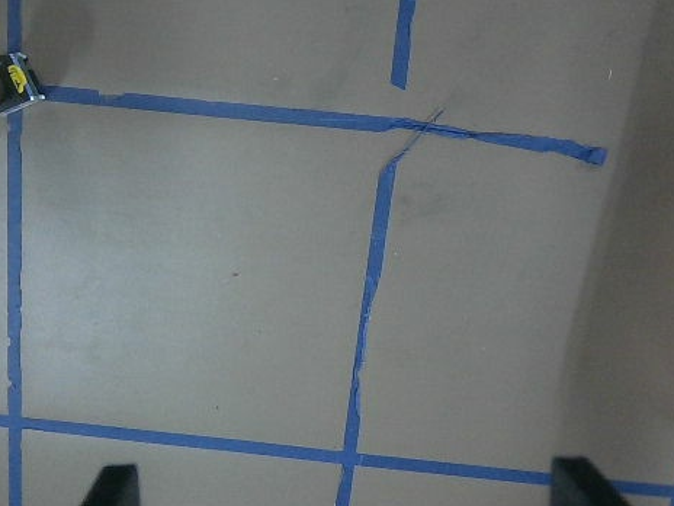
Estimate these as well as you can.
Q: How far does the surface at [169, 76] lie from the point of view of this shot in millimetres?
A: 417mm
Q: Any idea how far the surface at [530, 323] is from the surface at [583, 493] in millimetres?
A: 339mm
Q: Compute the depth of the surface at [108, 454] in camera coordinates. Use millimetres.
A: 479mm
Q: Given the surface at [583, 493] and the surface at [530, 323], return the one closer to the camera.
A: the surface at [583, 493]
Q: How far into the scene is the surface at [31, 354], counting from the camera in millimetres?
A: 459mm
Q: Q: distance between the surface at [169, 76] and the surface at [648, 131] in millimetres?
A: 302mm
